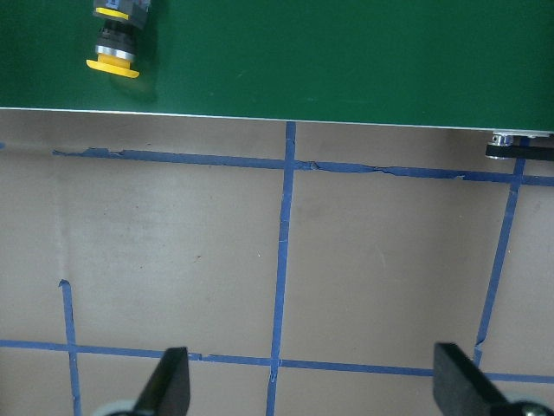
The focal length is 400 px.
gripper aim correction toward the yellow button at (x=116, y=42): left by 6 inches, up by 7 inches
remaining end effector advance to the yellow button at (x=116, y=42): 7 inches
